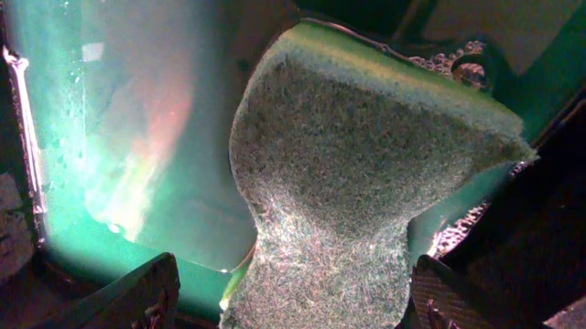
### Give the depth of the sponge relative to the camera. Measure in centimeters. Roughly is fine. Don't use digits.
seven centimetres

### What translation, sideways and vertical only, points the jaws at the sponge, in centimeters? Roughly is fine. Don't use digits.
two centimetres right; five centimetres up

